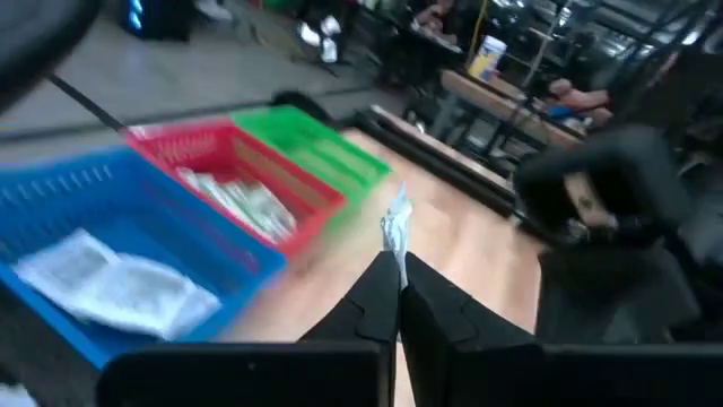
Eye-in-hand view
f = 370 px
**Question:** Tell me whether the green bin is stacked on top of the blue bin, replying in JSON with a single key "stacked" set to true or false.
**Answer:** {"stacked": false}

**Question:** If you measured straight from point 469,271 to the blue bin at 134,215 with a ruler, what would you get? Roughly is fine.
**Answer:** about 13 inches

**Question:** Farther one, point 186,85 or the blue bin at 134,215?
**Answer:** point 186,85

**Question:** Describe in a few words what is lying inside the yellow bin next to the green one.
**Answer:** That bin is red, not yellow; it holds whitish packets.

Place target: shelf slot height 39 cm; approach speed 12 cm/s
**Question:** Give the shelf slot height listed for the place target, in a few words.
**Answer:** 39 cm

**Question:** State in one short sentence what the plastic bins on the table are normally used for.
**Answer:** They are used for holding and sorting small items.

